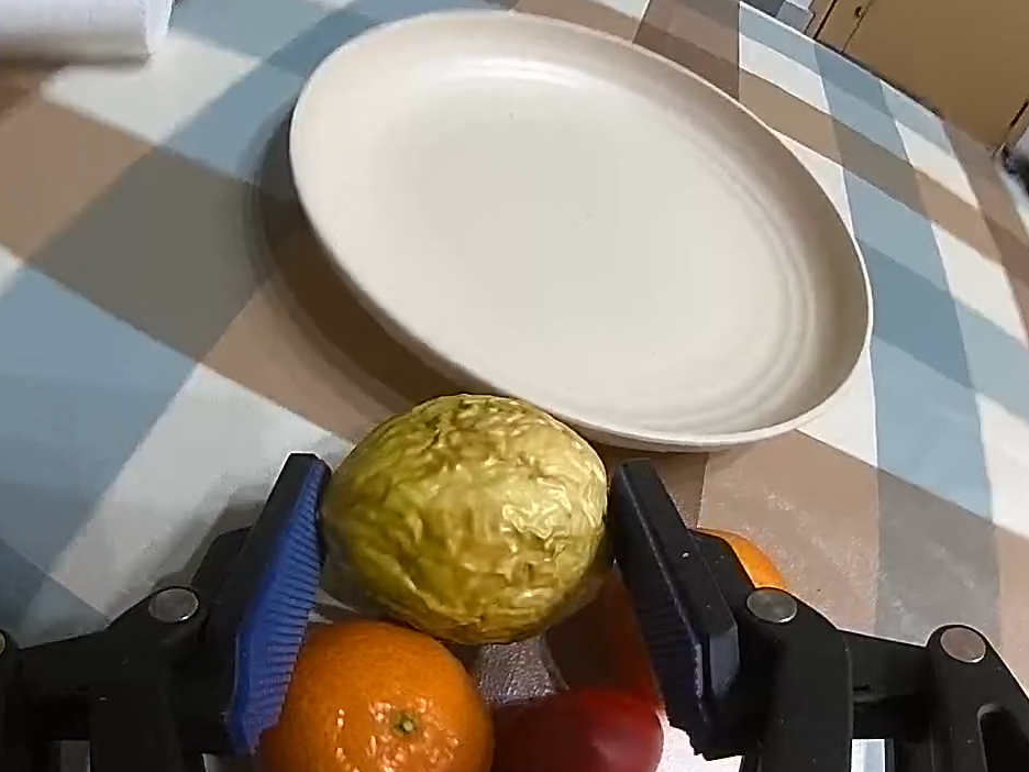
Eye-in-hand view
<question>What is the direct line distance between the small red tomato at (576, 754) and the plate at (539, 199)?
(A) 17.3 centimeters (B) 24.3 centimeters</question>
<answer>(A)</answer>
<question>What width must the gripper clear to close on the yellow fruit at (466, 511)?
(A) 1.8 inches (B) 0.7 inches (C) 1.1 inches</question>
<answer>(A)</answer>
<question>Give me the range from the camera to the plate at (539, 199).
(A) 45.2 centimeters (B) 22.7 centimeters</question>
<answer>(B)</answer>
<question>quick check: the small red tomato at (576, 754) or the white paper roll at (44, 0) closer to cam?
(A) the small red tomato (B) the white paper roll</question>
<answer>(A)</answer>
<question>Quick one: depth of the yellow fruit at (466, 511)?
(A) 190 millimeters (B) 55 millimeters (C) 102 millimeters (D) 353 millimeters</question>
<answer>(C)</answer>
